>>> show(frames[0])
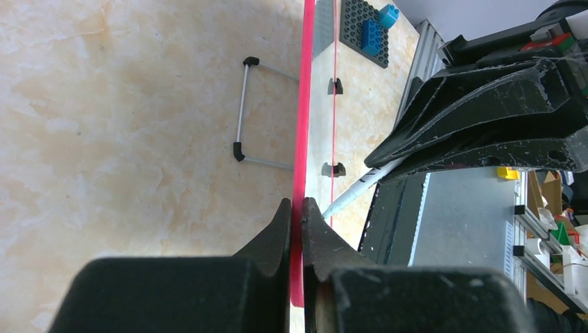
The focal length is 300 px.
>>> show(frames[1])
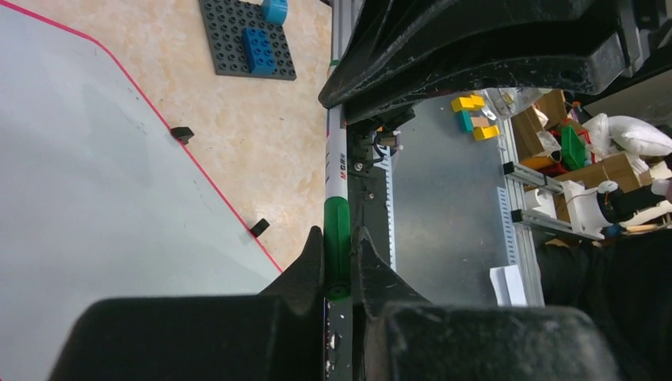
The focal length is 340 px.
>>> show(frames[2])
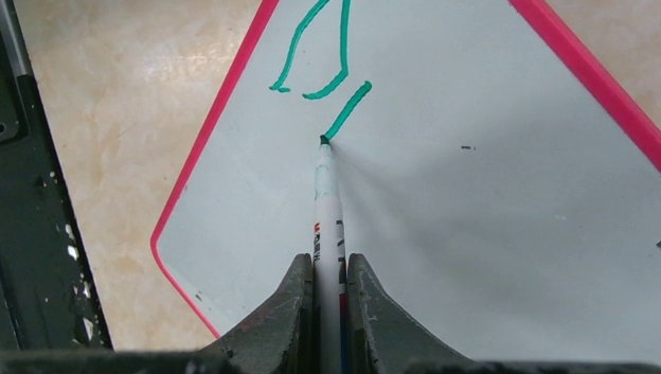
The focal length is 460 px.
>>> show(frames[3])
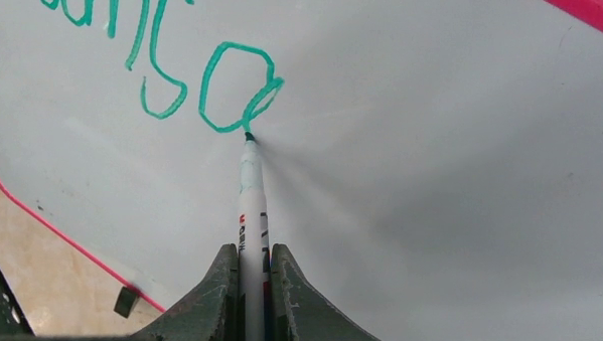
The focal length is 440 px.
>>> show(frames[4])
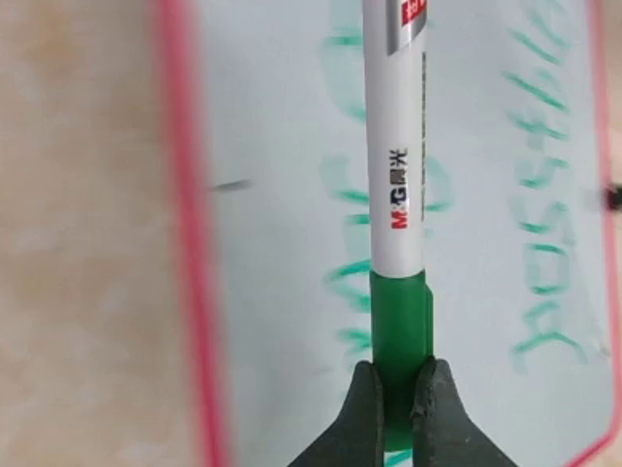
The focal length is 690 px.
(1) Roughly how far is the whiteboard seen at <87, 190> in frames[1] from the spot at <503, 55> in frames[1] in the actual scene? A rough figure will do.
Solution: About 0.24 metres
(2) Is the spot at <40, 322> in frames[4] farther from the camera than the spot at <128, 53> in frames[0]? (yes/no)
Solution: Yes
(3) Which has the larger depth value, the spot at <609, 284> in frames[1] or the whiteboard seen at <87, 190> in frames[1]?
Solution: The spot at <609, 284> in frames[1]
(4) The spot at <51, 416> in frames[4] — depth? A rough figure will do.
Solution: About 0.41 metres
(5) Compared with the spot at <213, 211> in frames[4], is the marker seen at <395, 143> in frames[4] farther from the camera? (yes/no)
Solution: No
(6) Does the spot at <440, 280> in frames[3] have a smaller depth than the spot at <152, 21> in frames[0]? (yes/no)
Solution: Yes
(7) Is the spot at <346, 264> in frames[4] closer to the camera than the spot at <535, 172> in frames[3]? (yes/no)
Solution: No
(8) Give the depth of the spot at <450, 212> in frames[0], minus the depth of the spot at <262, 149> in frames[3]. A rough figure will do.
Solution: 0.47 metres
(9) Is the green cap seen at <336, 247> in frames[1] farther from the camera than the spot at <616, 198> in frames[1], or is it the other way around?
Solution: The spot at <616, 198> in frames[1]
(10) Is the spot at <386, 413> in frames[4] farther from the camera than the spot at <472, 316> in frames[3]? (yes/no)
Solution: No
